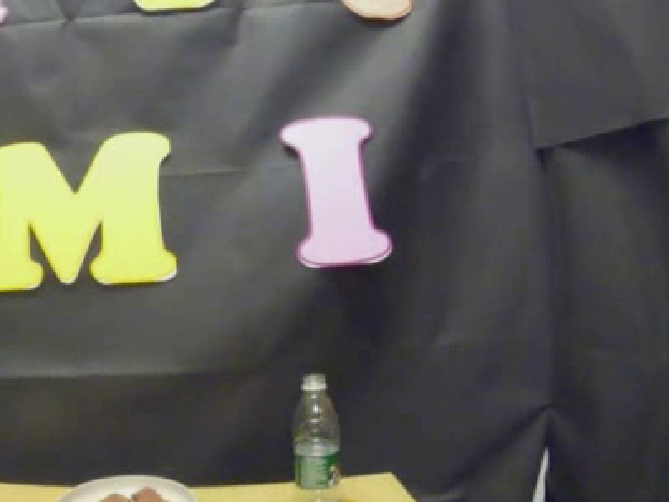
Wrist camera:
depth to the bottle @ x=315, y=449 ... 24 inches
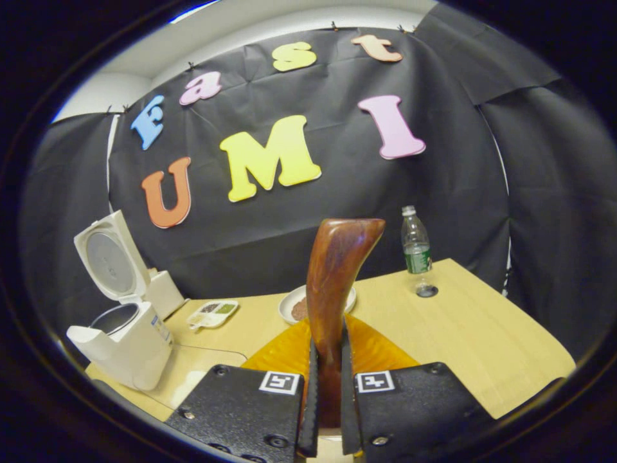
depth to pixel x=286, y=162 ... 27 inches
